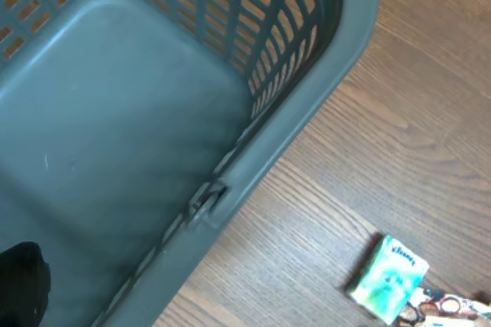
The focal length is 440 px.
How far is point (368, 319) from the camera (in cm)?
45.6
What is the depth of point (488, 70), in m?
0.536
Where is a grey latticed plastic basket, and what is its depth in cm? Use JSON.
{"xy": [104, 27], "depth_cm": 46.5}
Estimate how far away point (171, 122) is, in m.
0.453
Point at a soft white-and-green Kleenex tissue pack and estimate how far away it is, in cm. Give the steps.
Pixel: (395, 268)
Edge pixels: (368, 308), (409, 250)
Apparent size = √((409 − 368)² + (308 − 250)²) = 71 px
True size ≈ 7.3 cm
Distance = focal length × true size ÷ apparent size = 440 × 7.3 ÷ 71 = 45.2 cm
